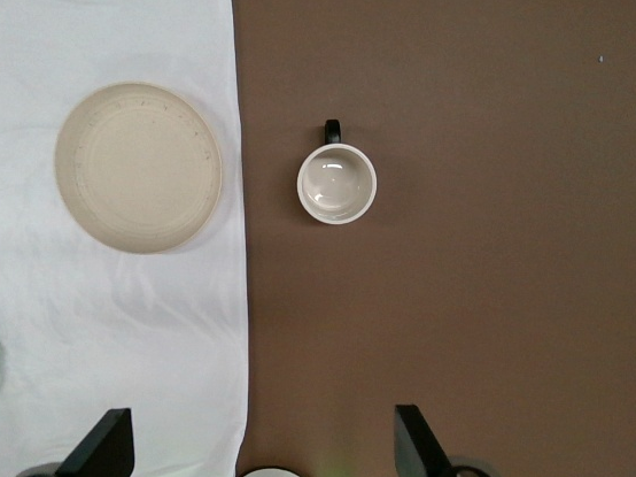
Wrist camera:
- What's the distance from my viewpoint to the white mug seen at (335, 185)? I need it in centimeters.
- The camera is 60.4 centimeters from the white mug seen at (335, 185).
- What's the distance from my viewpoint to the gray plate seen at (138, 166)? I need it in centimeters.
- The camera is 61.0 centimeters from the gray plate seen at (138, 166).
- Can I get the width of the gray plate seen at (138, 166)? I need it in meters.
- Around 0.230 meters across.
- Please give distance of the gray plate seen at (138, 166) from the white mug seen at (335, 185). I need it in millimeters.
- It's about 272 millimeters.
